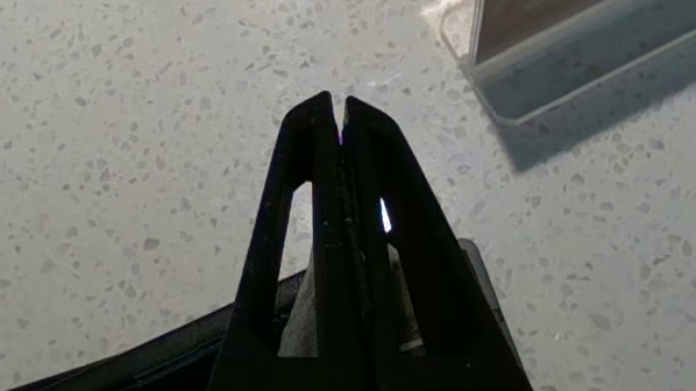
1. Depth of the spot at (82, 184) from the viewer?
The spot at (82, 184) sits about 25.5 centimetres away.
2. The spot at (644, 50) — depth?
Estimated at 24.9 centimetres.
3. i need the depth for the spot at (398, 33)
It's roughly 25.8 centimetres from the lens.
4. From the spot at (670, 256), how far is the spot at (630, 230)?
Straight line: 1.3 centimetres.
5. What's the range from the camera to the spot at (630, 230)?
Roughly 23.7 centimetres from the viewpoint.
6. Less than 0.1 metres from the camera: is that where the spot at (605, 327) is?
no
